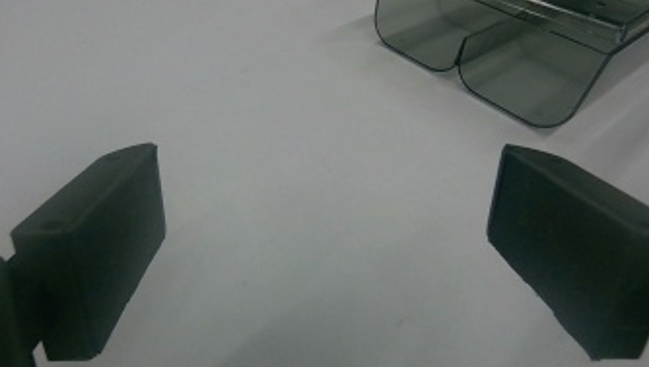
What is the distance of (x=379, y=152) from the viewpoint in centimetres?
18.6

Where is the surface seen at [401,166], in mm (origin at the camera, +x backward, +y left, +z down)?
(-182, -32, -8)

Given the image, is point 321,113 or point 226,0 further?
point 226,0

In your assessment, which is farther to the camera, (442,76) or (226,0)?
(226,0)

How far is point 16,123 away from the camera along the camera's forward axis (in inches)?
6.88

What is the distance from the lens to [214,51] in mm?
234

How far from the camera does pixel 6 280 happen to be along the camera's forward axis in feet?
0.192

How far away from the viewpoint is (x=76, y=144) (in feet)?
0.557

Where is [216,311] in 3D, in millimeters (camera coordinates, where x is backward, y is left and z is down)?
(-126, 33, 39)

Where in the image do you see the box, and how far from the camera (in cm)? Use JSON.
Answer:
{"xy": [510, 32], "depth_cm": 19.4}

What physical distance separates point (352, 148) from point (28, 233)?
139mm

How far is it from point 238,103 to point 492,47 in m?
0.125

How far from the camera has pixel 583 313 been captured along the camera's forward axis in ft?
0.250

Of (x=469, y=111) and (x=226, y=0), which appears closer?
(x=469, y=111)

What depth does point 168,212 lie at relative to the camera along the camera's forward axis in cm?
15.0

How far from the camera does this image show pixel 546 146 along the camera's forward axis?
20.1 centimetres

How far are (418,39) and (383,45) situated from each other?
2.7 cm

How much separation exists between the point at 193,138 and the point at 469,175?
0.391ft
